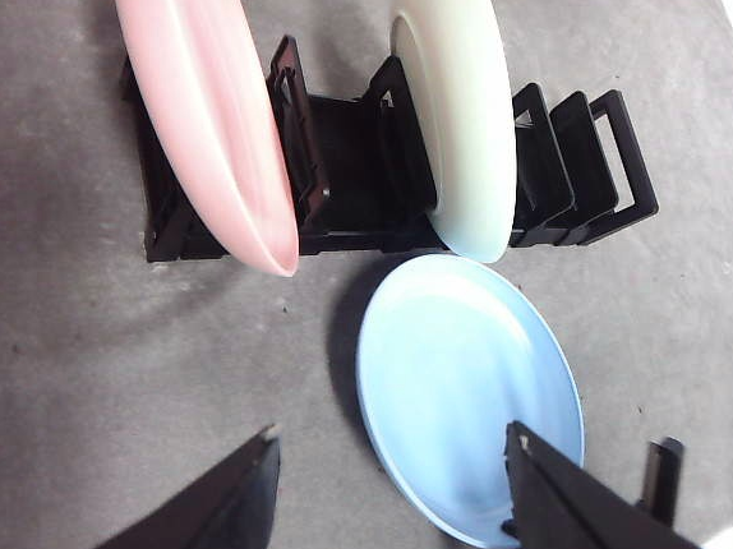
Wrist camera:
Input: Turning the camera which way, left or right, would fail to move the pink plate near (x=207, y=124) toward the centre of the frame?
Output: right
Input: Which side of the frame should the arm head for if it wants to avoid the pink plate near (x=207, y=124): left or right?
Output: right
